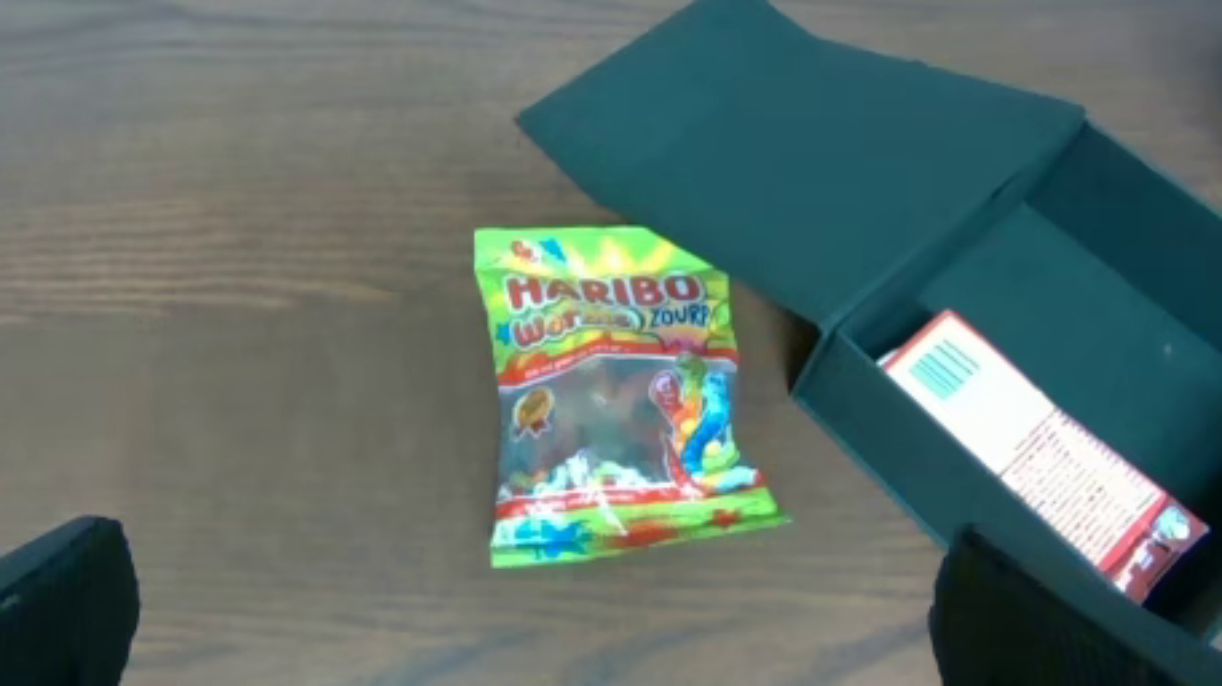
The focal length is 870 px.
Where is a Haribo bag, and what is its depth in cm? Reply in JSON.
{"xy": [623, 475], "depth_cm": 41.4}
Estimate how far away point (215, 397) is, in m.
0.474
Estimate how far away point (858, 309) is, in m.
0.402
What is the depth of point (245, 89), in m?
0.581
